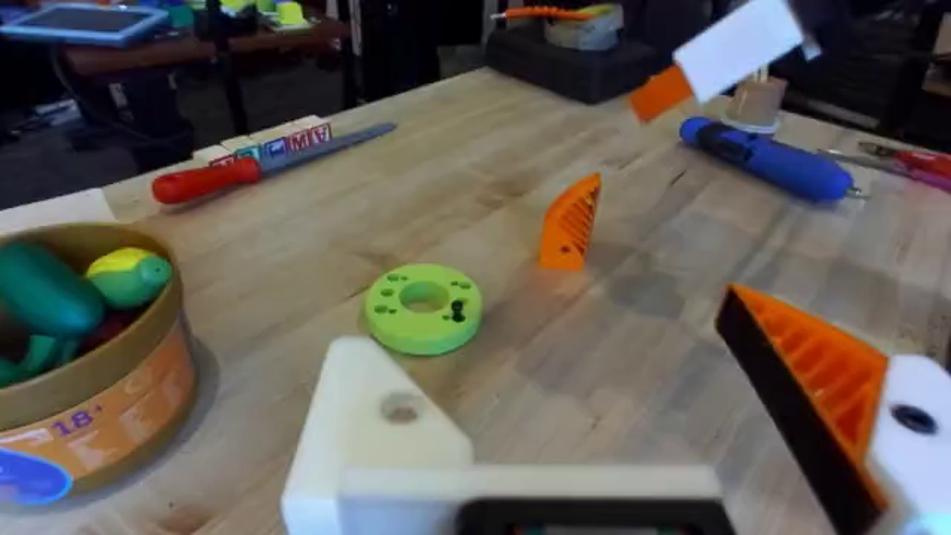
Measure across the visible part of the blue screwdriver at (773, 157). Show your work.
Real size ≈ 4.5 cm
Endpoints: (765, 180), (779, 142)
Size in pixels = sqrt((779 - 765)^2 + (180 - 142)^2) = 40 px
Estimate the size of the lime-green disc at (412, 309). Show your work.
Real size ≈ 8.6 cm
Endpoints: (364, 309), (480, 309)
Size in pixels = 480 - 364 = 116 px
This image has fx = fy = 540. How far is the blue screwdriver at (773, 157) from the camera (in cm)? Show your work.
Distance from the camera = focal length * real size / size in pixels = 540 * 4.5 / 40 = 60.8 cm
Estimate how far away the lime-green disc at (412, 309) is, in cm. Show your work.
Distance from the camera = focal length * real size / size in pixels = 540 * 8.6 / 116 = 40.0 cm
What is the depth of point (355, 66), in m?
2.886
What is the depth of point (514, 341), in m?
0.407
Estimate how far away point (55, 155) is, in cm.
245.6
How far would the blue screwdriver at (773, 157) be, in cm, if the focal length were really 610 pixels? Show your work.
Distance from the camera = focal length * real size / size in pixels = 610 * 4.5 / 40 = 68.6 cm
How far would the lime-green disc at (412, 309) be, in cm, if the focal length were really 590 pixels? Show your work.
Distance from the camera = focal length * real size / size in pixels = 590 * 8.6 / 116 = 43.7 cm
